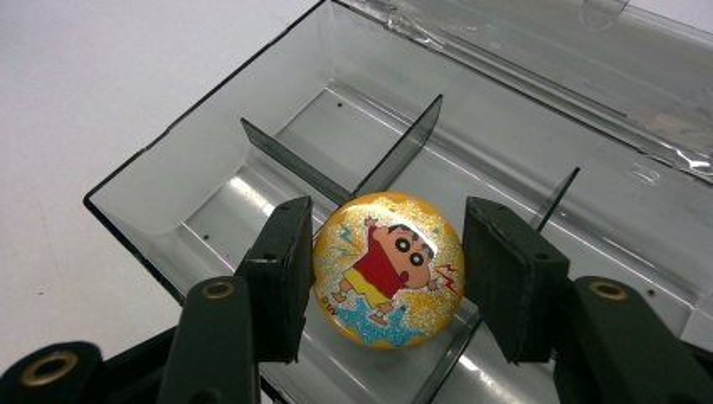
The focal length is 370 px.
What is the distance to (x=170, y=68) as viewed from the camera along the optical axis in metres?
0.204

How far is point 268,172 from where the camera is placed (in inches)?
6.54

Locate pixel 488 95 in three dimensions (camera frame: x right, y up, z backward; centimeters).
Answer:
(4.9, 4.0, -13.5)

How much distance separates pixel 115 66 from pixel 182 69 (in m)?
0.042

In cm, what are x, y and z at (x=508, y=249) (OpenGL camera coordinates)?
(3.0, -1.0, -7.2)

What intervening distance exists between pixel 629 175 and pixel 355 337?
10.5 cm

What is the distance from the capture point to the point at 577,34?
0.191 meters

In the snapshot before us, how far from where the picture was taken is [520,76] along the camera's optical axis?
126 millimetres

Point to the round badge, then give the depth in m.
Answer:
(387, 271), 0.085 m

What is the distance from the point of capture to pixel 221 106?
139mm

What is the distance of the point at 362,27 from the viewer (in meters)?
0.152

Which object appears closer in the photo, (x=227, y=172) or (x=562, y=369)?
(x=562, y=369)

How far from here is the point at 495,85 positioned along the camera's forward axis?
13.0cm

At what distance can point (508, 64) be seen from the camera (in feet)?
0.426

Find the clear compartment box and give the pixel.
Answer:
[202,179]

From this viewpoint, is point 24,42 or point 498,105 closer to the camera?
point 498,105

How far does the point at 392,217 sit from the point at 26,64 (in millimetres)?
253

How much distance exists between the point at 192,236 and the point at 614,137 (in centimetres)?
16.1

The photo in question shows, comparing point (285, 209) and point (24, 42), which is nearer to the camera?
point (285, 209)
